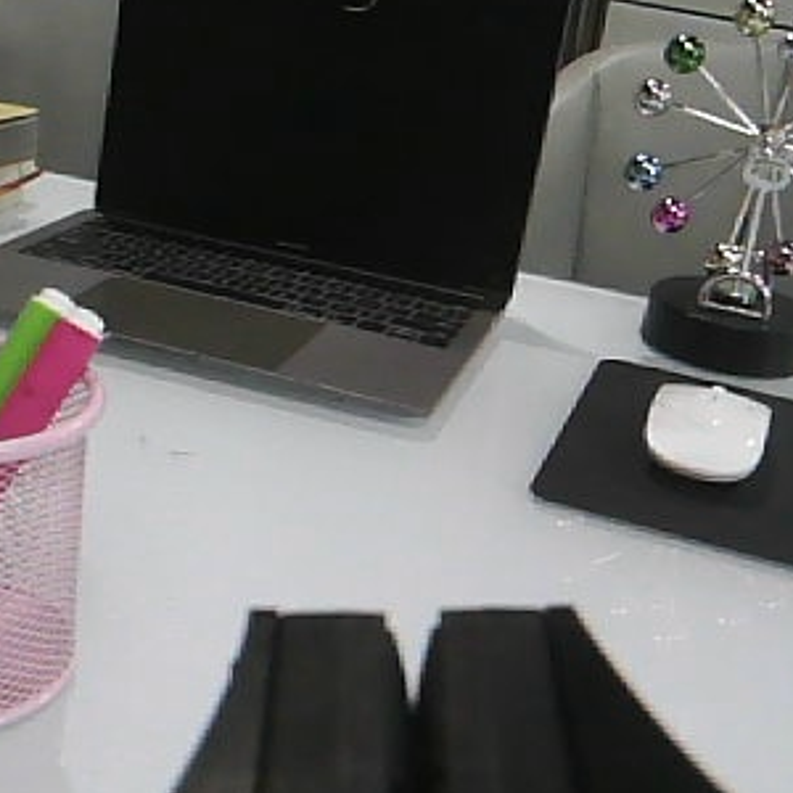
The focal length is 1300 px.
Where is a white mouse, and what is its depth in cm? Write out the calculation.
Location: (707, 432)
Edges: (649, 418), (762, 446)
Size in pixels = √((762 − 649)² + (446 − 418)²) = 116 px
Physical size ≈ 5.5 cm
Distance from the camera = focal length × physical size / size in pixels = 1300 × 5.5 / 116 = 61.6 cm
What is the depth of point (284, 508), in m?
0.558
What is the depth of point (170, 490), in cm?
56.0
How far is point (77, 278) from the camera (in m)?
0.763
